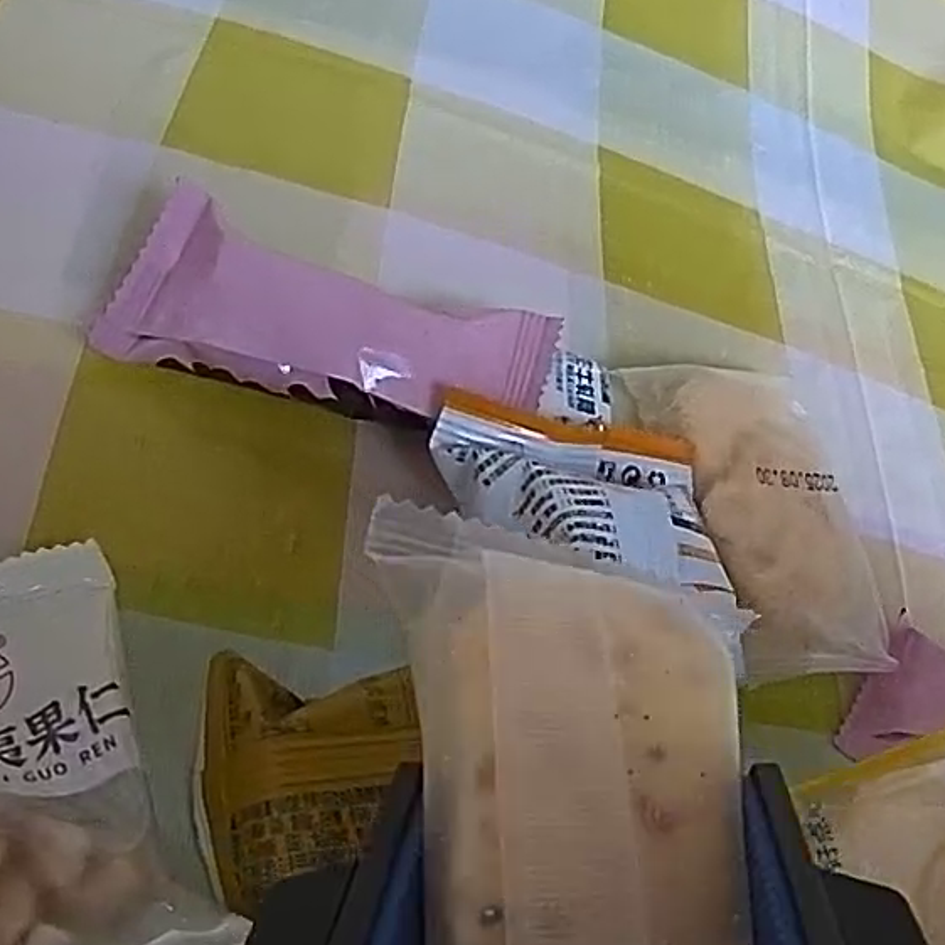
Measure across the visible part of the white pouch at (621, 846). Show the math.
Actual size ~ 3.4 cm
Edges: (428, 856), (739, 841)
Apparent size = sqrt((739 - 428)**2 + (856 - 841)**2) = 311 px
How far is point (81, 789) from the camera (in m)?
0.128
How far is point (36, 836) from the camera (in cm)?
12.3
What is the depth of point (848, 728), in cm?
22.5
